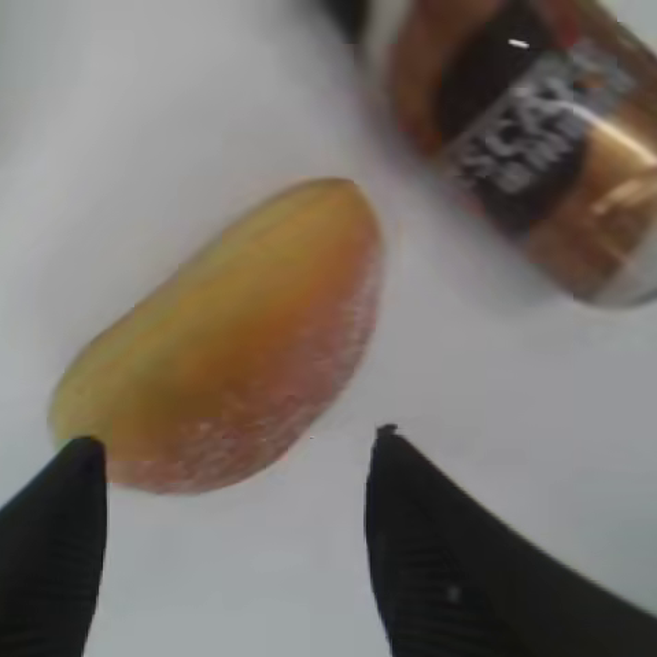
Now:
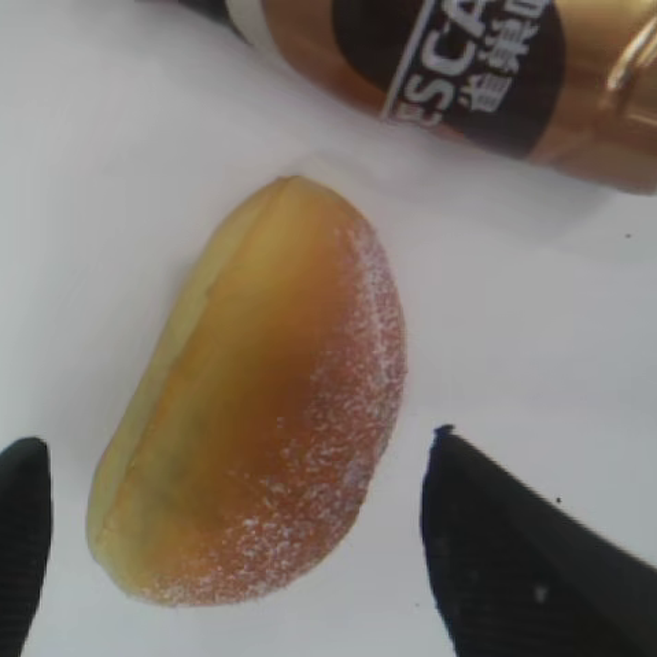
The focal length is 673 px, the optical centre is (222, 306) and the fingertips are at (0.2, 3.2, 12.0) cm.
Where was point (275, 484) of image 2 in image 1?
[236, 403]
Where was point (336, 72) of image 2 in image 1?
[414, 115]
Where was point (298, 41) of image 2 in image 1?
[400, 80]
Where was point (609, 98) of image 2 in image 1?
[593, 219]
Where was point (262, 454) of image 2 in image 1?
[237, 376]
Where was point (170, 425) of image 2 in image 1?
[174, 329]
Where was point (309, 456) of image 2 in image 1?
[271, 391]
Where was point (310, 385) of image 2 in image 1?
[296, 338]
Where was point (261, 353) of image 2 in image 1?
[271, 299]
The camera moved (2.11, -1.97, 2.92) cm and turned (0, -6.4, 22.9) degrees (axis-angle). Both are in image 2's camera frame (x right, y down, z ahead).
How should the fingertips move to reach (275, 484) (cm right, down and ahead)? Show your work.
In image 1: (236, 403)
Lens distortion: small
With the camera's turn undone = (236, 403) rotated by (0, 6.4, -22.9) degrees = (347, 376)
Shift in y = 376 - 484 = -108 px
Pixels from centre = 376 - 306 = 70 px
Depth = (focal length × move down - pixels from centre × move ahead) / shift = (673 × (-1.97) - 70 × 2.92) / (-108) = (-1325.81 - 204.4) / (-108) = -1530.21 / (-108) = 14.2 cm
Right of the camera = (x - centre x) × depth / focal length = (275 - 222) × 14.2 / 673 = 1.1 cm
Down from the camera = (y - centre y) × depth / focal length = (484 - 306) × 14.2 / 673 = 3.8 cm
From the fingertips = (right, down, depth) - fingertips = (1.1, 3.8, 14.2) - (0.2, 3.2, 12.0) = (0.9, 0.6, 2.2) cm
Would closing now pinch that exact spot? no
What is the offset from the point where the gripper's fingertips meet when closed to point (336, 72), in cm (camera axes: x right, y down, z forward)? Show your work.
In image 1: (414, 115)
Lens distortion: small
With the camera's turn undone = (414, 115) rotated by (0, 6.4, -22.9) degrees = (402, 32)
Shift in x = 402 - 336 = 66 px
Pixels from centre = 402 - 222 = 180 px
Depth = (focal length × move right - pixels from centre × move ahead) / shift = (673 × 2.11 - 180 × 2.92) / 66 = (1420.03 - 525.6) / 66 = 894.43 / 66 = 13.6 cm
Right of the camera = (x - centre x) × depth / focal length = (336 - 222) × 13.6 / 673 = 2.3 cm
Down from the camera = (y - centre y) × depth / focal length = (72 - 306) × 13.6 / 673 = -4.7 cm
From the fingertips = (right, down, depth) - fingertips = (2.3, -4.7, 13.6) - (0.2, 3.2, 12.0) = (2.1, -7.9, 1.6) cm
Would closing now pinch that exact spot? no
